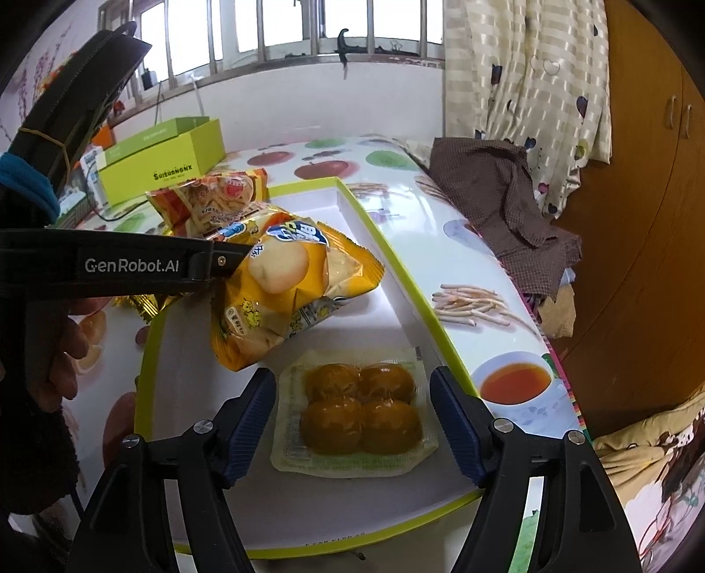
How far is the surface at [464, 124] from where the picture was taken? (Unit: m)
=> Looks like 0.547 meters.
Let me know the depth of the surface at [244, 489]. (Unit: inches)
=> Roughly 3.9 inches.
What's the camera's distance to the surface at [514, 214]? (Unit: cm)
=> About 51.2 centimeters.
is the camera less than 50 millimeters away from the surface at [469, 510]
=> No.
